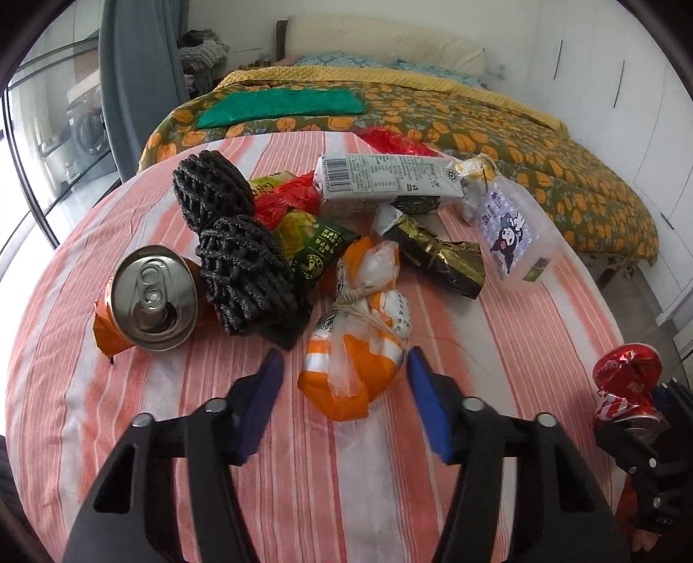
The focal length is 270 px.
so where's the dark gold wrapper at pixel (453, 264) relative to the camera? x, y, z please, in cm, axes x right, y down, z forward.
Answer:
(7.0, -1.6, 16.2)
